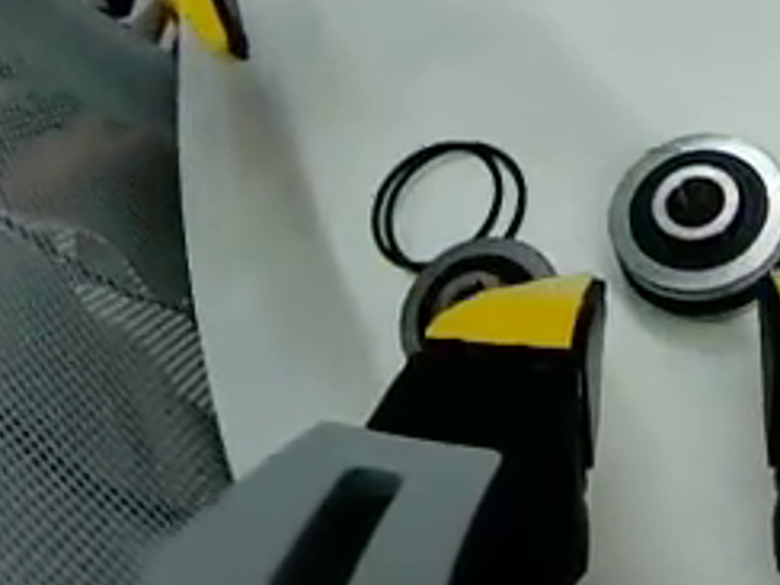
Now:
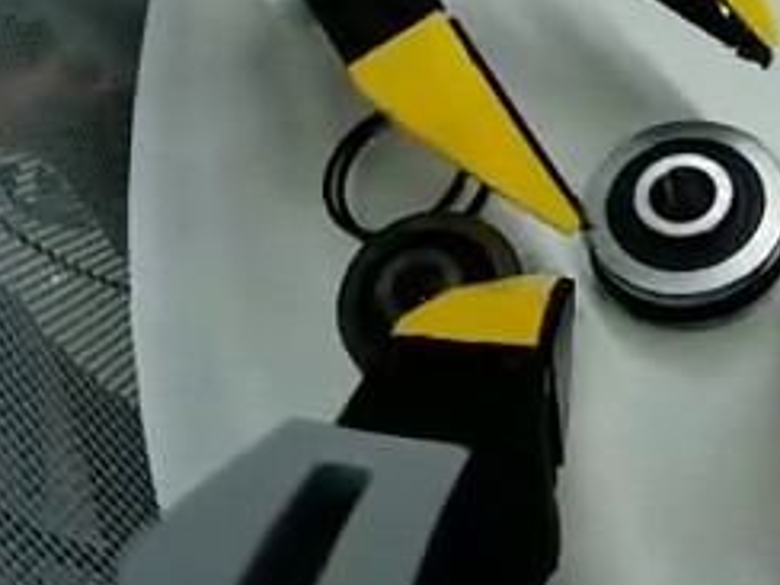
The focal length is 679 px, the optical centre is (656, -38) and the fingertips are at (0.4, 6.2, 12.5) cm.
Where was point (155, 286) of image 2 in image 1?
[222, 319]
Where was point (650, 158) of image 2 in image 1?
[665, 171]
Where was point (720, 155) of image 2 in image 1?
[726, 163]
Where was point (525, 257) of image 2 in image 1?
[560, 265]
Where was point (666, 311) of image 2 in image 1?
[690, 306]
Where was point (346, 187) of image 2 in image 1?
[394, 223]
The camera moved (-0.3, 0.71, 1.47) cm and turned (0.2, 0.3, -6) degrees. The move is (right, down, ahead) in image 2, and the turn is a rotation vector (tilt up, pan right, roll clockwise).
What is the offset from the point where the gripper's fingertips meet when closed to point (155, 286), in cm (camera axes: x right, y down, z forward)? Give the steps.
Match in image 1: (222, 319)
Lens distortion: too large to triangulate
Depth ≈ 13.3 cm
Right of the camera ≈ -13.8 cm
Down from the camera ≈ 8.9 cm
Offset = (right, down, depth) - fingertips = (-13.8, 8.9, 13.3) - (0.4, 6.2, 12.5) = (-14.2, 2.7, 0.8) cm
Is that point where the fingertips would close? no
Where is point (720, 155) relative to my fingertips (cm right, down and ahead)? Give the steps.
Match in image 1: (726, 163)
Lens distortion: small
Without the rotation = (726, 163) rotated by (-0.2, -0.3, 6) degrees = (701, 172)
Parallax in x = 701 - 720 = -19 px
Pixels from centre = 701 - 656 = 45 px
Depth = (focal length × move right - pixels from centre × move ahead) / parallax = (679 × (-0.3) - 45 × 1.47) / (-19) = (-203.7 - 66.15) / (-19) = -269.85 / (-19) = 14.2 cm
Right of the camera ≈ 1.4 cm
Down from the camera ≈ 4.2 cm
Offset = (right, down, depth) - fingertips = (1.4, 4.2, 14.2) - (0.4, 6.2, 12.5) = (1.0, -2.0, 1.7) cm
Is that point where the fingertips would close? no
